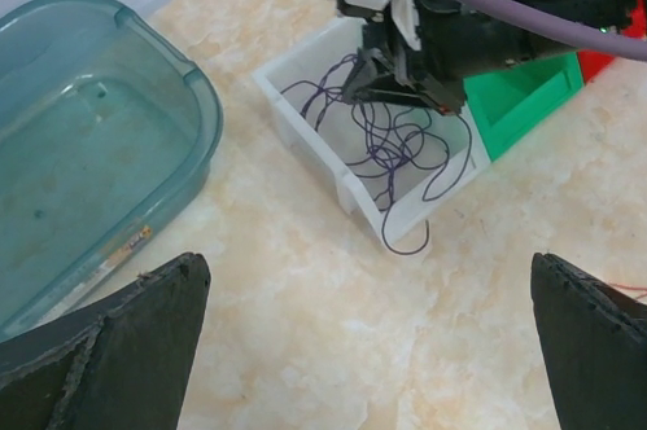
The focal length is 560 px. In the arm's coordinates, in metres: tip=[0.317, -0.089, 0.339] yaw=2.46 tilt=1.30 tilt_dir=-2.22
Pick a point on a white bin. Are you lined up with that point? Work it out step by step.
White bin: pixel (314, 141)
Going straight down, the gripper lands at: (407, 393)
Offset right in the picture ≈ -0.067 m
Offset up in the picture ≈ 0.183 m
Picture right, in the arm's axes = (cos(yaw), sin(yaw)) = (cos(2.46), sin(2.46)) = (-0.777, 0.630)
Picture up, in the arm's axes = (-sin(yaw), cos(yaw)) = (-0.630, -0.777)
Move = offset right * picture right + offset up * picture up = -0.067 * (-0.777, 0.630) + 0.183 * (-0.630, -0.777) = (-0.063, -0.184) m
New position = tip + move = (0.317, -0.089) + (-0.063, -0.184) = (0.254, -0.273) m
Distance to move = sqrt((-0.063)^2 + (-0.184)^2) = 0.194 m
Lined up (within 0.02 m)? 0.194 >= 0.02, so no
